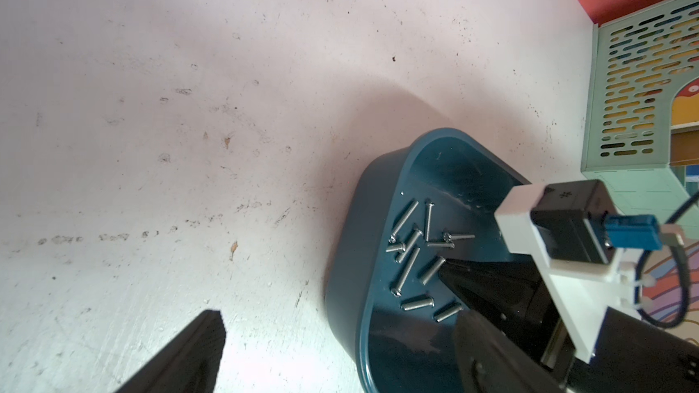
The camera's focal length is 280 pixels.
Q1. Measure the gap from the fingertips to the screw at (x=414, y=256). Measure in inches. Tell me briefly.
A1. Looks like 6.3 in.

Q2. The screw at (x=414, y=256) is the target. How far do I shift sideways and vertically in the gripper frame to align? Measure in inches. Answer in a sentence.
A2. The gripper should go 2.7 in to the right and 3.2 in down.

